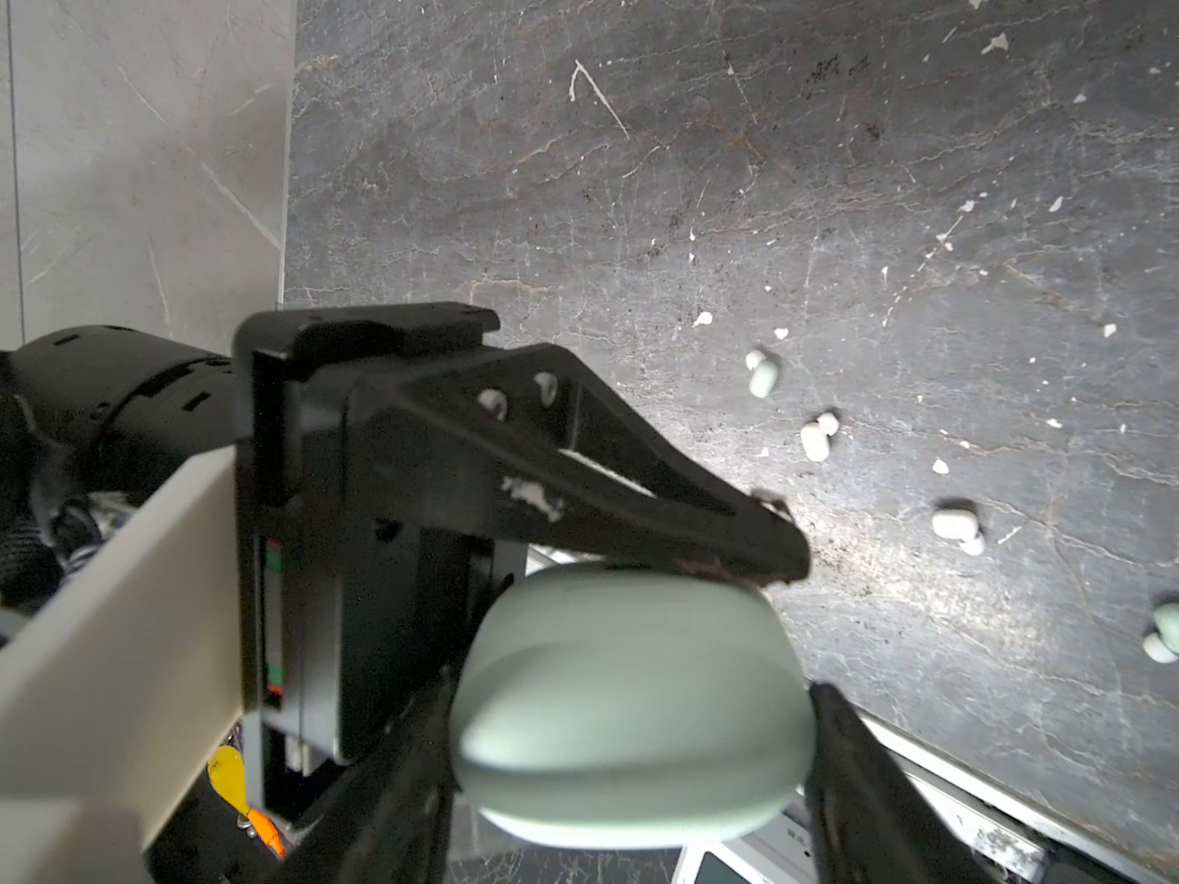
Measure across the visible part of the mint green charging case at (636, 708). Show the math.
Actual span ≈ 5.5 cm
Edge pixels: (453, 700), (812, 717)
Span in pixels = √((812 − 453)² + (717 − 700)²) = 359 px
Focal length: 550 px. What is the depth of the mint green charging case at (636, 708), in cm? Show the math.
Depth = focal length × actual span ÷ span in pixels = 550 × 5.5 ÷ 359 = 8.4 cm
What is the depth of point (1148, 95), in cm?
24.9
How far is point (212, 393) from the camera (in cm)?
13.2
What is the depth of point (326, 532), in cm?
9.4
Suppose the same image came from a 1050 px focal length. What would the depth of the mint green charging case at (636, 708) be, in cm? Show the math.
Depth = focal length × actual span ÷ span in pixels = 1050 × 5.5 ÷ 359 = 16.1 cm
